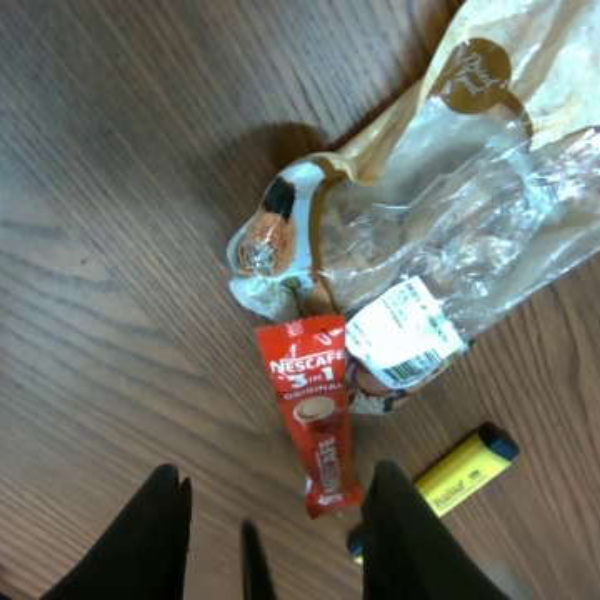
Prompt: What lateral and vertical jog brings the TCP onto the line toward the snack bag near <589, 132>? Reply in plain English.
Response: Translate 4.3 inches to the right and 1.7 inches up.

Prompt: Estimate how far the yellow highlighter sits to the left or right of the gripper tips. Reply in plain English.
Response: Approximately 4.6 inches to the right.

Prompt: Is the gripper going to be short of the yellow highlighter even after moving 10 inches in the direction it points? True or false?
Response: False.

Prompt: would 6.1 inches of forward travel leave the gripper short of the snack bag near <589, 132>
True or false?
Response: False.

